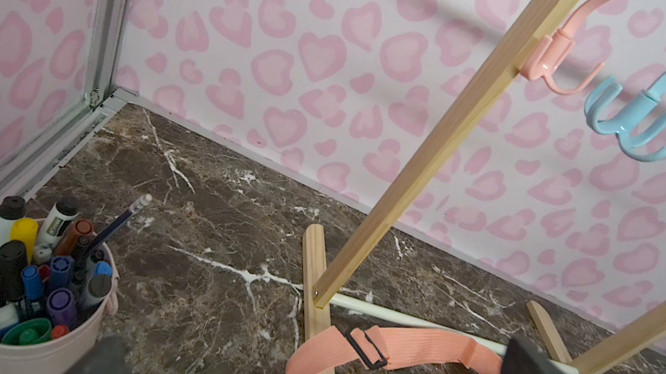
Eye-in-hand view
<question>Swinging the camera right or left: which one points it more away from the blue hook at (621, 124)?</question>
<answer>Left.</answer>
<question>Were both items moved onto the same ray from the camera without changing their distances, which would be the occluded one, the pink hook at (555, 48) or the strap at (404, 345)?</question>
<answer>The strap.</answer>
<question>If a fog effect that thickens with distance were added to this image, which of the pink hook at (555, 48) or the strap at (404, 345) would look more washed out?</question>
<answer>The strap.</answer>
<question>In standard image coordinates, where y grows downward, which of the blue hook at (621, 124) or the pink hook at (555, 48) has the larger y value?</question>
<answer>The blue hook.</answer>
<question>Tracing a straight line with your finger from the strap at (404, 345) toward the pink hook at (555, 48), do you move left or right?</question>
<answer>Right.</answer>
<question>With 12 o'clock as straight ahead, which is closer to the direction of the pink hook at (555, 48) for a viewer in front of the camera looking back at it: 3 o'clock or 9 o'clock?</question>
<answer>9 o'clock.</answer>
